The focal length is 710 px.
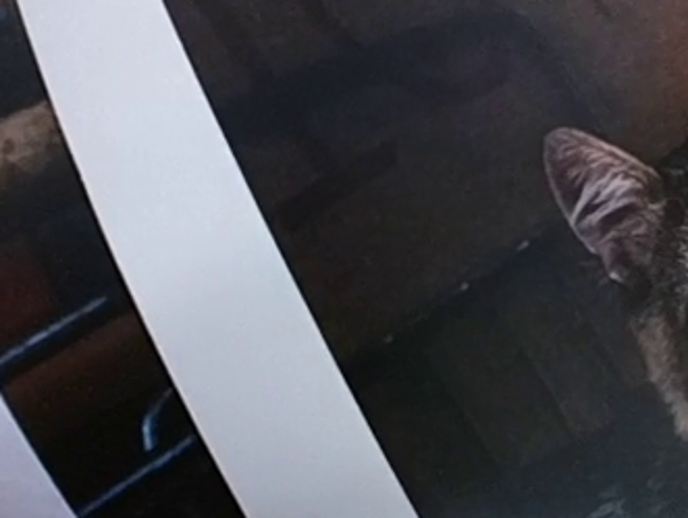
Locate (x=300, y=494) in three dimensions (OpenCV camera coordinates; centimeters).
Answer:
(-0.8, 3.7, 10.8)

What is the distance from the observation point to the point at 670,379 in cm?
14.0

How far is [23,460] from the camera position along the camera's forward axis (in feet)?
0.32

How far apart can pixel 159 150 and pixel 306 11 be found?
0.134 feet

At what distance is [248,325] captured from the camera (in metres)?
0.11

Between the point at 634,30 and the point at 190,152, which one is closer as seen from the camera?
the point at 190,152

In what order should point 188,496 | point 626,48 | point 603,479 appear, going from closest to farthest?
point 188,496
point 603,479
point 626,48

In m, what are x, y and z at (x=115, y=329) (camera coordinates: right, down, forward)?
(-0.036, 0.011, 0.107)

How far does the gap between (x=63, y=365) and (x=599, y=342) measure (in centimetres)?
10.0

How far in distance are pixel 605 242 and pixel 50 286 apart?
4.26 inches

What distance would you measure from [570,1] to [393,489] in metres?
0.12

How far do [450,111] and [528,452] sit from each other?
0.07m

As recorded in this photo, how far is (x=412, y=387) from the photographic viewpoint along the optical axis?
120mm

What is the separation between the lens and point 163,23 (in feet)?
0.40

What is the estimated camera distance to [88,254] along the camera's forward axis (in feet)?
0.35

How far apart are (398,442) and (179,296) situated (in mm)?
43

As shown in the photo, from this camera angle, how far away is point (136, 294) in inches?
4.29

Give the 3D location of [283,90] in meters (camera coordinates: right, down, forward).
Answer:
(-0.011, -0.030, 0.126)

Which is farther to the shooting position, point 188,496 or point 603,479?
point 603,479

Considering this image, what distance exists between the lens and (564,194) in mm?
142

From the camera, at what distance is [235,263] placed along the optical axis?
116 millimetres

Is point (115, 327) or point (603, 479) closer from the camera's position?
point (115, 327)

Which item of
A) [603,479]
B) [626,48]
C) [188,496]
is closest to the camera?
[188,496]
